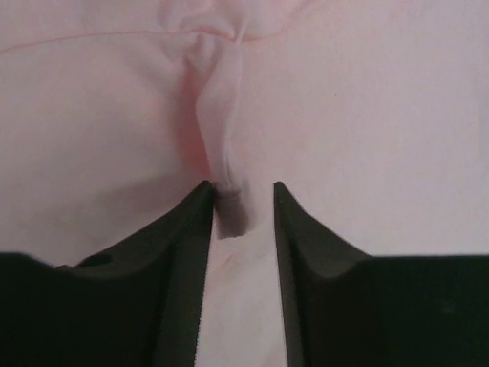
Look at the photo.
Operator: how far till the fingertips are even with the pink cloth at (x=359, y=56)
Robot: 7.8 centimeters
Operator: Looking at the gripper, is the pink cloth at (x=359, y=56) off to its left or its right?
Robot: Right
